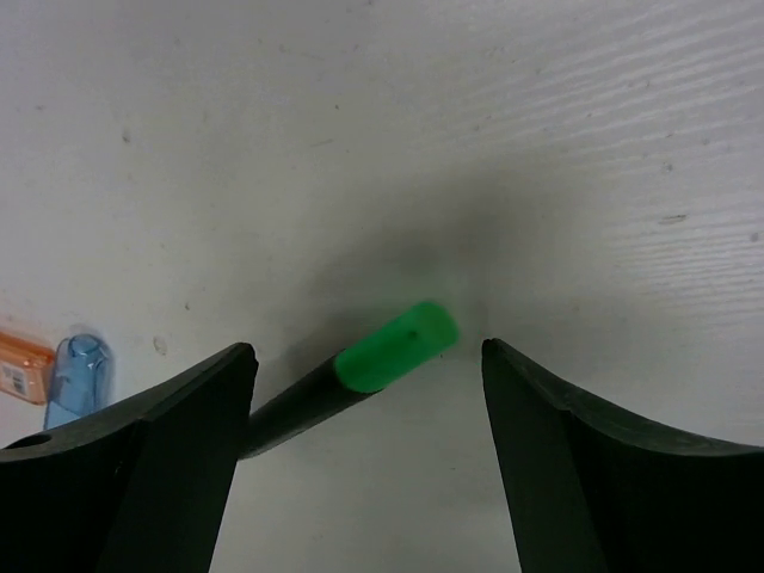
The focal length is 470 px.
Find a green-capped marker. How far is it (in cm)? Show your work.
Pixel: (412, 339)
Opposite edges: (341, 384), (449, 315)
Apparent span = √((449 - 341)² + (384 - 315)²) = 128 px
Actual span ≈ 4.0 cm
Distance = focal length × actual span / apparent span = 470 × 4.0 / 128 = 14.7 cm
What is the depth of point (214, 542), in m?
0.114
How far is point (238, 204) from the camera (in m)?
0.162
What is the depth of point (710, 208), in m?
0.128
